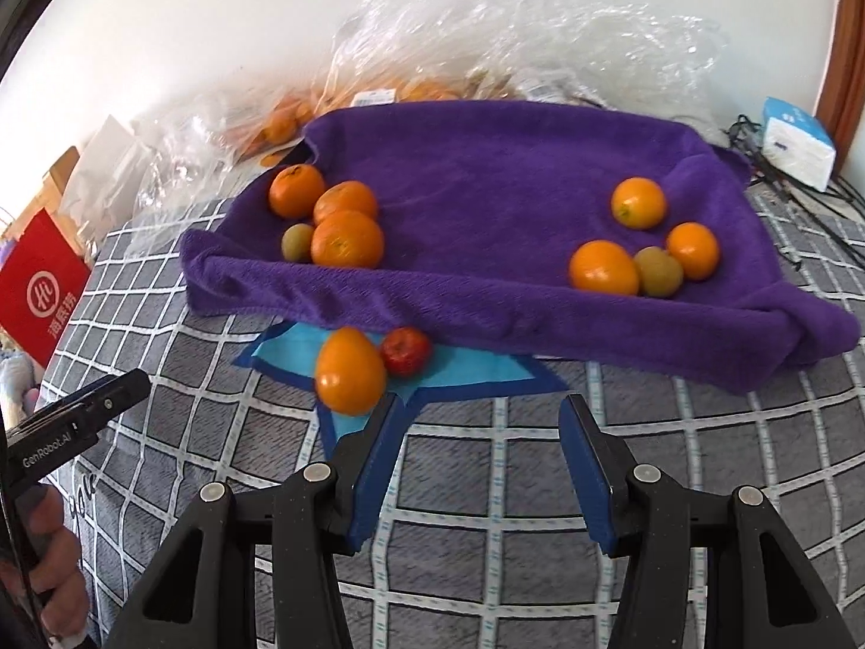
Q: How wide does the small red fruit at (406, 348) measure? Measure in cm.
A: 2.3 centimetres
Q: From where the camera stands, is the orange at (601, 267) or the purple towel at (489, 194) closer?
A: the orange
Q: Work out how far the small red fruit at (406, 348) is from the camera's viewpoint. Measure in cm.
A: 15.4 centimetres
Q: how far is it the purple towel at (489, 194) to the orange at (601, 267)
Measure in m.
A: 0.107 metres
